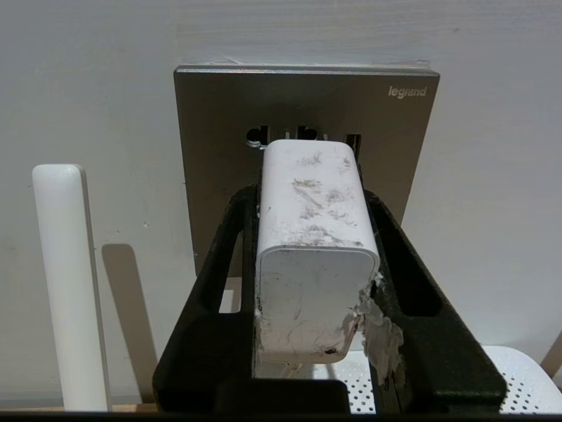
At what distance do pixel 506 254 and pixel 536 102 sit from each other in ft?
0.23

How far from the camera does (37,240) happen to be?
0.502 feet

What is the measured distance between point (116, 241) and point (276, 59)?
97 millimetres

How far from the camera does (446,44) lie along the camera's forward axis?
0.13 m

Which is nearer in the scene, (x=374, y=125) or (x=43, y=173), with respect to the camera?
(x=43, y=173)

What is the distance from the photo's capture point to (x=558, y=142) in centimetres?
15.1

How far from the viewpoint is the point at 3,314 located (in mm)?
172

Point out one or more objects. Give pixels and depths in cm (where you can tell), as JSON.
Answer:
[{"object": "wall socket", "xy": [225, 116], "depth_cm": 12.5}, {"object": "adapter", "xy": [313, 234]}]

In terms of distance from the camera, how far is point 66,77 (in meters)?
0.12

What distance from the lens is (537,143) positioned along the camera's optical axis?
150 millimetres

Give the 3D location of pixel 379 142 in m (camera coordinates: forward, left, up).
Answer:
(0.135, -0.035, 0.024)

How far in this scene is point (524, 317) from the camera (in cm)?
20.1

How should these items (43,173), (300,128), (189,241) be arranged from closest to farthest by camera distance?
(43,173) → (300,128) → (189,241)

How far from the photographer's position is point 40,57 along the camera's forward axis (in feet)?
0.39

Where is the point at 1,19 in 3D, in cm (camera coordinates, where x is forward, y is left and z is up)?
(11.4, 8.6, 5.9)

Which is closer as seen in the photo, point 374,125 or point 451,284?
point 374,125

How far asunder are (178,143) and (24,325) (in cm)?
12.2
